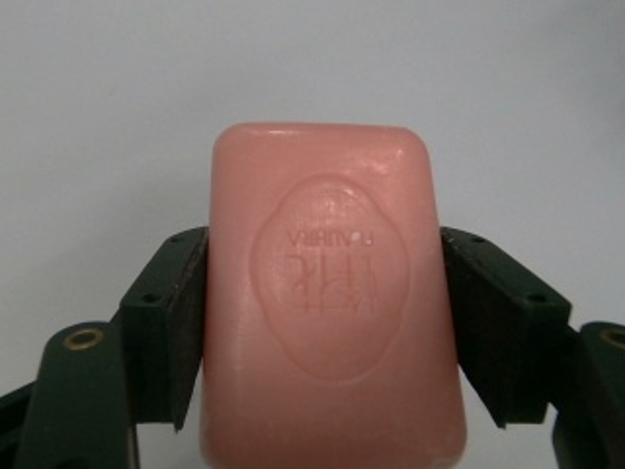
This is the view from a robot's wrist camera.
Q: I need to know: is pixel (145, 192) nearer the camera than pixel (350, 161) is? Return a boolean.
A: false
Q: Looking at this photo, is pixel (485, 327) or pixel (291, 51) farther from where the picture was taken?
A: pixel (291, 51)
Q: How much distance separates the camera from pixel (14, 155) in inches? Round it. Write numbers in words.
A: seven inches
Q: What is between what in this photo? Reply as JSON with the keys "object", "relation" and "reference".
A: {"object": "pink bar of soap", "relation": "between", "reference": "two dark gripper fingers"}
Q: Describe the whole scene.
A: A pink, rounded rectangular bar with an oval mark and raised or pressed lettering on its face sits between two dark gripper fingers. The lettering appears upside down. The background is a plain, pale grey surface with nothing else on it.
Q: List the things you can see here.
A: A pink bar of soap, two dark gripper fingers and a plain pale grey background.
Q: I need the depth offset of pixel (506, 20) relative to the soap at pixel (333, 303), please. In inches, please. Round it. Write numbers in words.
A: seven inches
